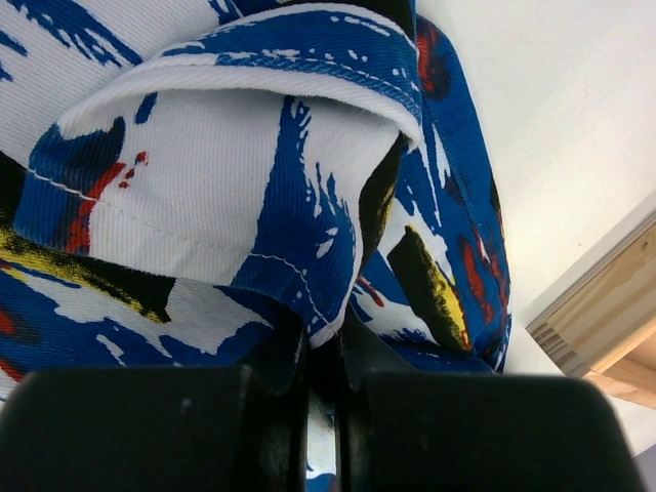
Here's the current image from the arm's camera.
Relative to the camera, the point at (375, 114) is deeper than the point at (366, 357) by 1.7 inches.
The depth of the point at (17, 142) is 5.3 inches.
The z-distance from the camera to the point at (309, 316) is 4.5 inches.
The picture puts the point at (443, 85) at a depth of 6.6 inches.
